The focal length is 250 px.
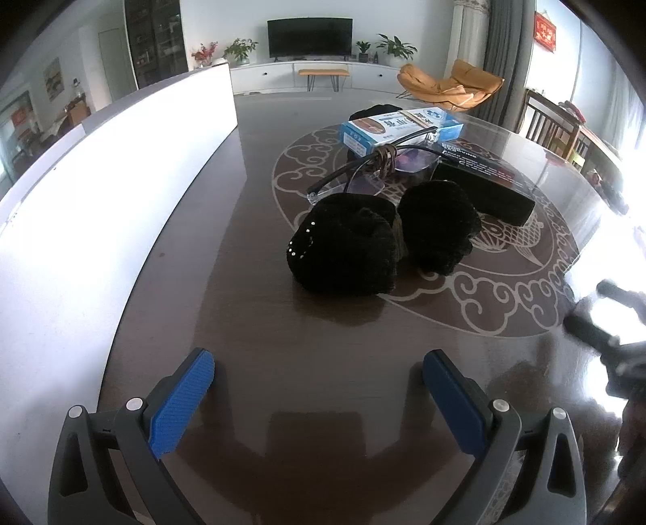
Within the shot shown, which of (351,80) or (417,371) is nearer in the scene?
(417,371)

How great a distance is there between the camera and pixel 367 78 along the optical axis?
1904 mm

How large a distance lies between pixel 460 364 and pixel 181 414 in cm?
13.3

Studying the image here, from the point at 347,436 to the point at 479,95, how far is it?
7.611 feet

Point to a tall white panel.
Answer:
(101, 210)

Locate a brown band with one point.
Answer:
[385, 159]

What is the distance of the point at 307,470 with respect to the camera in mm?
87

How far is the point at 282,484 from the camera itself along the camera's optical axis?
0.082m

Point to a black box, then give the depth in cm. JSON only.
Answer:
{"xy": [484, 185], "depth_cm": 17.1}

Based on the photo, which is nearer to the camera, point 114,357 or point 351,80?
point 114,357

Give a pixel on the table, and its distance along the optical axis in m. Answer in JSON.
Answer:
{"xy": [250, 323], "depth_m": 0.127}

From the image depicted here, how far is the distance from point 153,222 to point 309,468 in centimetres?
18.2

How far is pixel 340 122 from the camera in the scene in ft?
0.912

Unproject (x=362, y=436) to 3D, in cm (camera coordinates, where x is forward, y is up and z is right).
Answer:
(9.6, -7.0, 2.0)

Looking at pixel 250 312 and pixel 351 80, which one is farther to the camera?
pixel 351 80

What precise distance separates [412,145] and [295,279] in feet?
0.502

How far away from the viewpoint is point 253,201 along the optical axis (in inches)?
7.20

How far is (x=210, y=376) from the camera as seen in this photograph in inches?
4.11

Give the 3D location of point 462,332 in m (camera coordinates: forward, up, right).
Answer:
(0.123, -0.029, 0.082)

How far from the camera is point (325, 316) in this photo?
13.0 centimetres

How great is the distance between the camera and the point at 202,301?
0.133 metres
